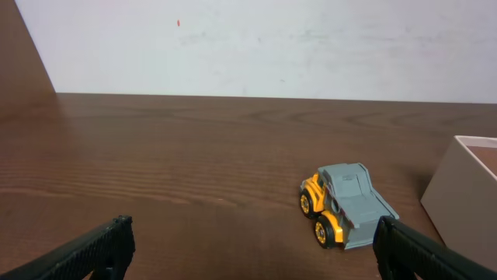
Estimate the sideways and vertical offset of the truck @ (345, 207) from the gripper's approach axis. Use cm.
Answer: 9.2 centimetres to the right / 9.1 centimetres down
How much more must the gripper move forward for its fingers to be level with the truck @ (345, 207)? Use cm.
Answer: 11.8 centimetres
